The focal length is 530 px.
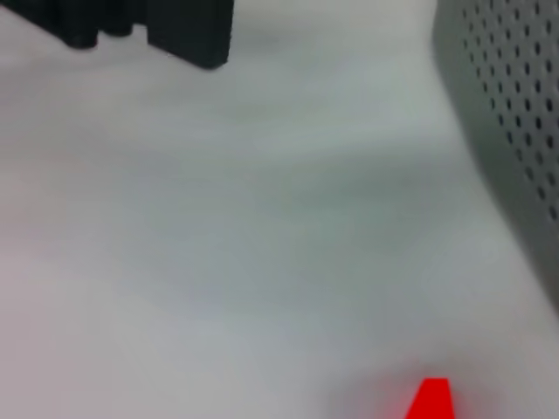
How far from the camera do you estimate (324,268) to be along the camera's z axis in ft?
0.840

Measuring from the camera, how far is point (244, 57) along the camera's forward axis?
33.3 cm

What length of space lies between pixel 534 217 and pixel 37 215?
9.43 inches

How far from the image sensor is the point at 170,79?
0.322m

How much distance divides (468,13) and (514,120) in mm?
62

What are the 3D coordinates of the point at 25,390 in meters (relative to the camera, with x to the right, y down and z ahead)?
(-0.110, 0.076, 0.226)

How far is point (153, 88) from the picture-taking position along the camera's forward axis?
319 millimetres

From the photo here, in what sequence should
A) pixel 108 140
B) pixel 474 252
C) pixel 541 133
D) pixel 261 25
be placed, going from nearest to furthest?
pixel 541 133 < pixel 474 252 < pixel 108 140 < pixel 261 25

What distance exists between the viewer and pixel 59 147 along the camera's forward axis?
29.6 cm

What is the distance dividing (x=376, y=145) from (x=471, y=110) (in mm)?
52

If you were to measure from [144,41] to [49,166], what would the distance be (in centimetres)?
10.6

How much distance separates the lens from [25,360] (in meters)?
0.233

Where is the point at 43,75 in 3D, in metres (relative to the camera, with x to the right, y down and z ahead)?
(-0.146, -0.082, 0.324)

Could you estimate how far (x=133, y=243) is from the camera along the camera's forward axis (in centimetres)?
26.3

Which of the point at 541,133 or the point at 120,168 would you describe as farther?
the point at 120,168

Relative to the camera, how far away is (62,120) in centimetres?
30.5

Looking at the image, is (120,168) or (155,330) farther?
(120,168)

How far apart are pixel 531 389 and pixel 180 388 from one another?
0.149 meters

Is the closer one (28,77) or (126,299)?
(126,299)

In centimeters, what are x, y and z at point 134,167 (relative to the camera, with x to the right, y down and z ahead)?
(-8.1, -2.4, 28.8)

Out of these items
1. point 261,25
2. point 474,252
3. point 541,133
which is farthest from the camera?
point 261,25

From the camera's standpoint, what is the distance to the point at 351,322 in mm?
242

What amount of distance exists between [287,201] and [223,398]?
0.103 meters
